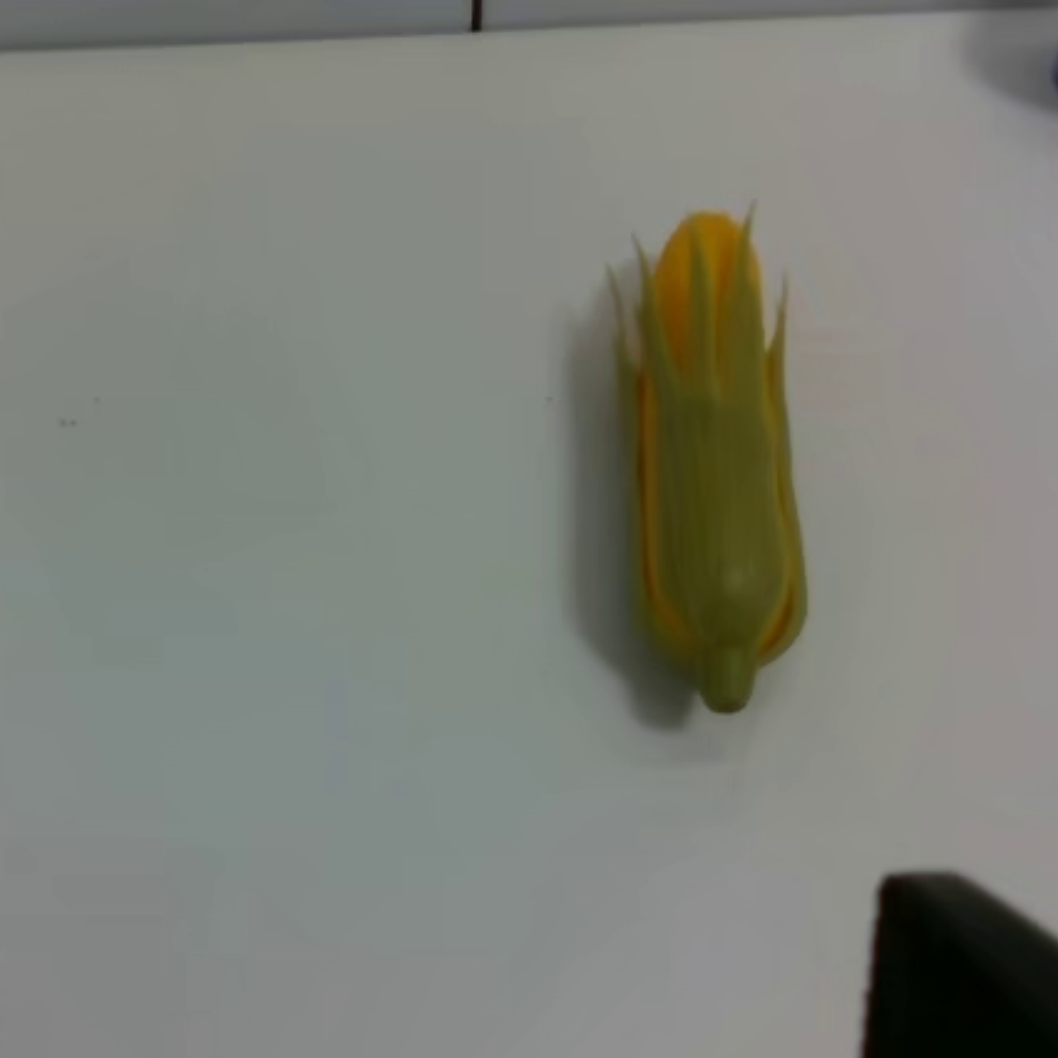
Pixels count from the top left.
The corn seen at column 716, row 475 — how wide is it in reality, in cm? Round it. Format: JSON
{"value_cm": 5}
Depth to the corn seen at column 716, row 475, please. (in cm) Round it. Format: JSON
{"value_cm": 43}
